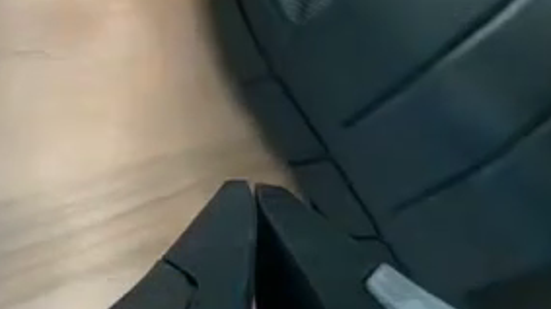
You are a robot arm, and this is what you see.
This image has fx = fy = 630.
closer to camera: pixel column 76, row 203 or pixel column 242, row 191?

pixel column 242, row 191

what depth is pixel column 359, row 67 at
Answer in centimetres. Roughly is fine.

14 cm

Camera distance of pixel column 193, row 191? Answer in centimetres. Roughly is fine.

15 cm

